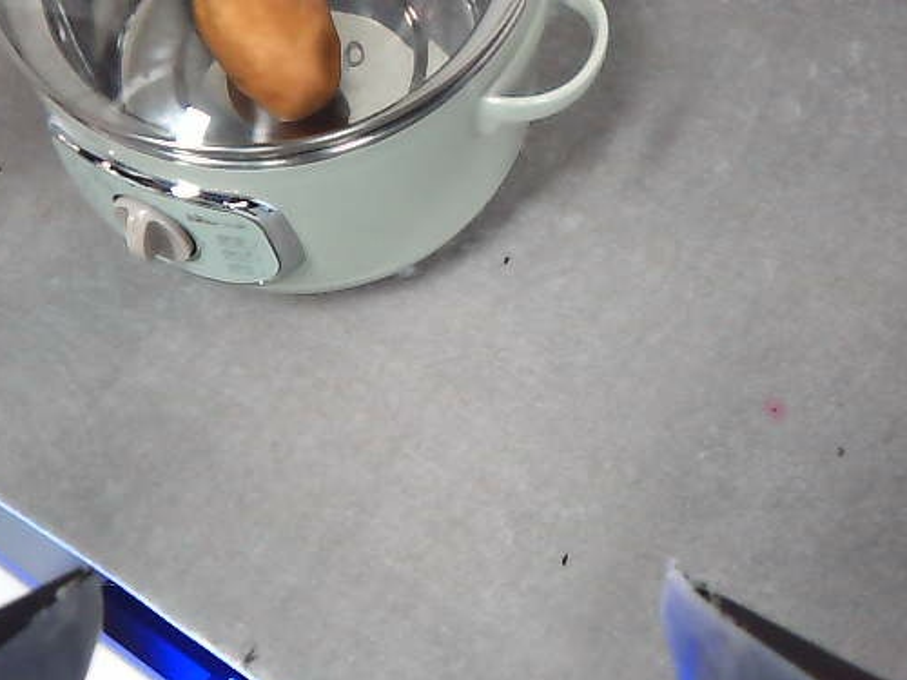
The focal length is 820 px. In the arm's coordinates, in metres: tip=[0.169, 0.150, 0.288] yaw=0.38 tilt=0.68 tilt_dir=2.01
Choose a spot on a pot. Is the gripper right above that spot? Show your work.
Pot: pixel (385, 202)
Where the gripper would land: (420, 659)
Gap right in the picture ≈ -0.013 m
Gap up in the picture ≈ 0.191 m
Picture right, in the arm's axes = (cos(yaw), sin(yaw)) = (cos(0.38), sin(0.38)) = (0.929, 0.371)
Picture up, in the arm's axes = (-sin(yaw), cos(yaw)) = (-0.371, 0.929)
Move = gap right · picture right + gap up · picture up = -0.013 · (0.929, 0.371) + 0.191 · (-0.371, 0.929) = (-0.083, 0.173) m
Target = tip + move = (0.169, 0.150) + (-0.083, 0.173) = (0.086, 0.323) m
Length of the move = √((-0.083)² + 0.173²) = 0.192 m
Lined up (within 0.02 m)? 0.192 ≥ 0.02, so no
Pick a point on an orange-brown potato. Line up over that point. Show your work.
Orange-brown potato: pixel (271, 51)
Where the gripper would land: (420, 659)
Gap right in the picture ≈ -0.065 m
Gap up in the picture ≈ 0.261 m
Picture right, in the arm's axes = (cos(yaw), sin(yaw)) = (cos(0.38), sin(0.38)) = (0.929, 0.371)
Picture up, in the arm's axes = (-sin(yaw), cos(yaw)) = (-0.371, 0.929)
Move = gap right · picture right + gap up · picture up = -0.065 · (0.929, 0.371) + 0.261 · (-0.371, 0.929) = (-0.157, 0.218) m
Target = tip + move = (0.169, 0.150) + (-0.157, 0.218) = (0.012, 0.368) m
Length of the move = √((-0.157)² + 0.218²) = 0.269 m
Lined up before moving (within 0.02 m)? 0.269 ≥ 0.02, so no
